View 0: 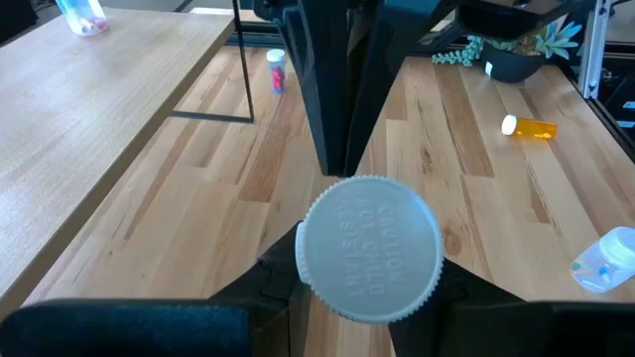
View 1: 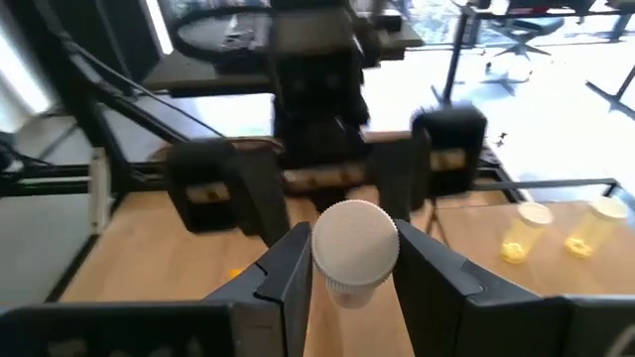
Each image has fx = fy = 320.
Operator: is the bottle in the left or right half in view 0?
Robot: Right.
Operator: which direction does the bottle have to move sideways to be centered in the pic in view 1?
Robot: Left.
